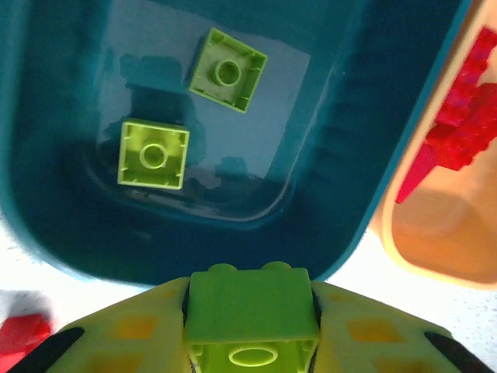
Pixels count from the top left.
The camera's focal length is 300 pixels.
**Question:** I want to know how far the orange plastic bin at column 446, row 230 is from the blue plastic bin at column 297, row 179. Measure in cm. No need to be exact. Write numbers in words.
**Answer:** sixteen centimetres

